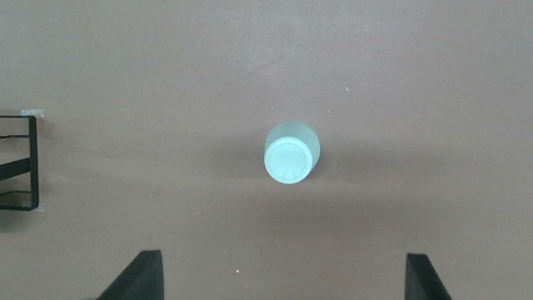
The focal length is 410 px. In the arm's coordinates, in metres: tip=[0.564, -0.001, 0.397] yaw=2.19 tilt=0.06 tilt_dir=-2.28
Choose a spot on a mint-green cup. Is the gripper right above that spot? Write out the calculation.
Mint-green cup: at (289, 153)
Spot straight below the gripper: (308, 149)
Error right in the image ~ -0.021 m
Error up in the image ~ -0.004 m
Image right, in the arm's axes = (cos(yaw), sin(yaw)) = (cos(2.19), sin(2.19)) = (-0.580, 0.814)
Image up, in the arm's axes = (-sin(yaw), cos(yaw)) = (-0.814, -0.580)
Move = error right * image right + error up * image up = -0.021 * (-0.580, 0.814) + (-0.004) * (-0.814, -0.580) = (0.015, -0.015) m
New position = tip + move = (0.564, -0.001) + (0.015, -0.015) = (0.579, -0.016) m
Length of the move = sqrt(0.015**2 + (-0.015)**2) = 0.021 m
Lined up (within 0.02 m)? 0.021 >= 0.02, so no
